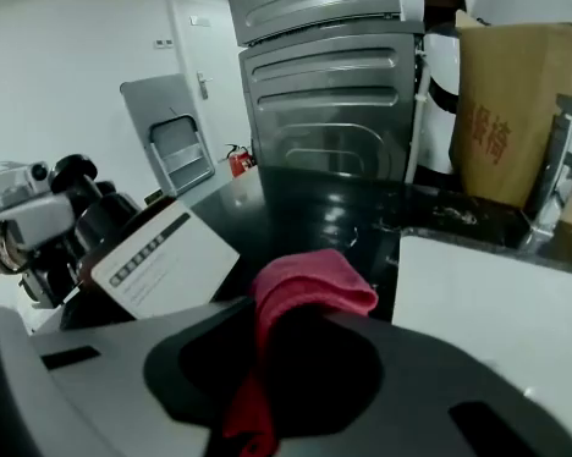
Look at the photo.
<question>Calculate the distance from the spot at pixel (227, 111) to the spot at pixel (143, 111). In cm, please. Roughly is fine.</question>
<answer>roughly 119 centimetres</answer>
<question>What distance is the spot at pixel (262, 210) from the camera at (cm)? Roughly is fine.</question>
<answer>roughly 25 centimetres</answer>
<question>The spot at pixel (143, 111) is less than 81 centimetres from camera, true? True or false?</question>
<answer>false</answer>
